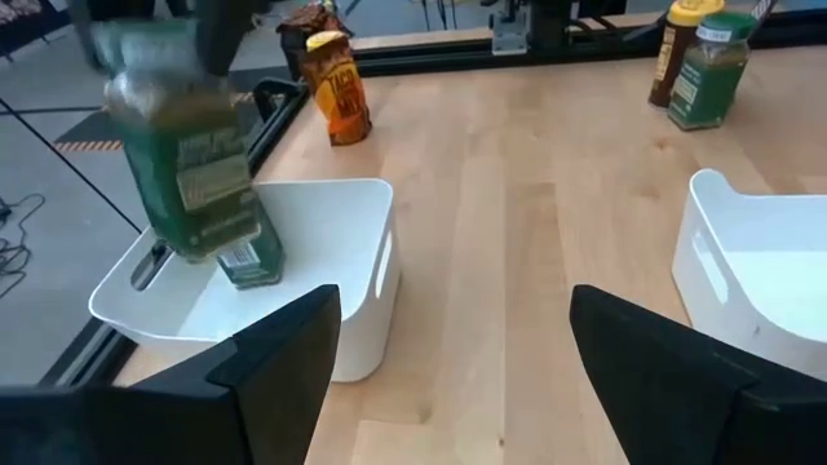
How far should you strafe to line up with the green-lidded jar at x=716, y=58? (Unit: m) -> My estimate is 0.274m to the right.
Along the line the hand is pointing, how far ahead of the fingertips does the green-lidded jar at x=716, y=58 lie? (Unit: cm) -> 33.3cm more.
